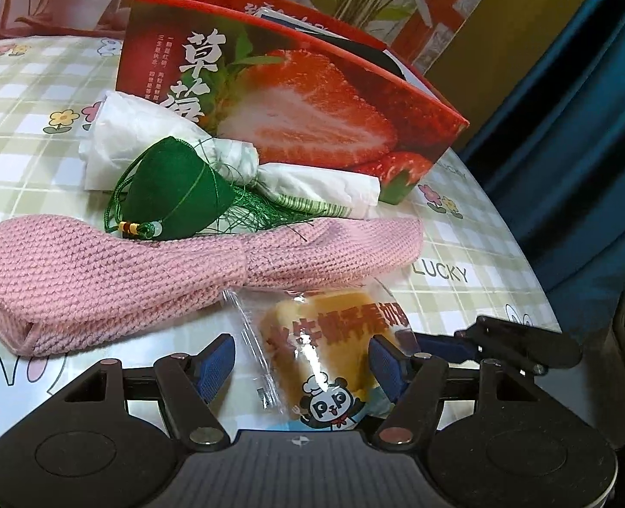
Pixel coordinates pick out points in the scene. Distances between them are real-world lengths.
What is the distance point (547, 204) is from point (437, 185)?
0.259 m

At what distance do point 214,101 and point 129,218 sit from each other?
115mm

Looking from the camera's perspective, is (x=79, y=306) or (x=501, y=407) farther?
(x=79, y=306)

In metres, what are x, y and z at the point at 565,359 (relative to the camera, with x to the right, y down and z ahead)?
(0.165, 0.066, 0.153)

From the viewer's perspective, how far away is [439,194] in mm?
440

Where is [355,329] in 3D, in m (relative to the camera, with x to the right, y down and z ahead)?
(0.022, 0.039, 0.163)

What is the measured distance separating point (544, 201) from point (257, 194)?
548 mm

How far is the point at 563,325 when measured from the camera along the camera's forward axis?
0.428m

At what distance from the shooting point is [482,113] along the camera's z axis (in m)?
0.715

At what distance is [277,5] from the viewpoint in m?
0.324

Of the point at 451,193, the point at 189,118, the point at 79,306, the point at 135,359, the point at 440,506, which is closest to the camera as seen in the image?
the point at 440,506

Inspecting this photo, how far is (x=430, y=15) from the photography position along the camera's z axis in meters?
0.481

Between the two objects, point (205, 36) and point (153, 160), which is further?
point (205, 36)

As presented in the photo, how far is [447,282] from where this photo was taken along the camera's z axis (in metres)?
0.316

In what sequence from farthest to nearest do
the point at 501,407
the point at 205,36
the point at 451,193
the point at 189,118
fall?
the point at 451,193 > the point at 189,118 > the point at 205,36 > the point at 501,407

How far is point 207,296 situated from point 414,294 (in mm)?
186

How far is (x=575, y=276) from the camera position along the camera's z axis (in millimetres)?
427

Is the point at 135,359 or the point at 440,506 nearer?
the point at 440,506

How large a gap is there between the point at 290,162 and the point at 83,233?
18.9 cm

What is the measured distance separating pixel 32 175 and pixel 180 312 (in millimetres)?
163

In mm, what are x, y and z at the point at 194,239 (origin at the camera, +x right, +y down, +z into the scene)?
(-66, -8, 173)

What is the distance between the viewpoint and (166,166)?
0.150 metres

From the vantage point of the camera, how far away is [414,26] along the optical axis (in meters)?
0.504
